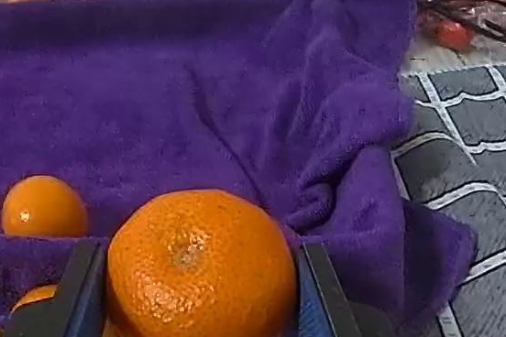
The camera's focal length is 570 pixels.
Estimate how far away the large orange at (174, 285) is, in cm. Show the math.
Actual span ≈ 3.6 cm
Endpoints: (108, 291), (294, 276)
Span in pixels = √((294 − 108)² + (291 − 276)²) = 187 px
Distance from the camera = focal length × actual span / span in pixels = 570 × 3.6 / 187 = 11.0 cm
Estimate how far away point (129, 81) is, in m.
0.309
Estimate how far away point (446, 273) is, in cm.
18.3
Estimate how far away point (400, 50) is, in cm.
31.1
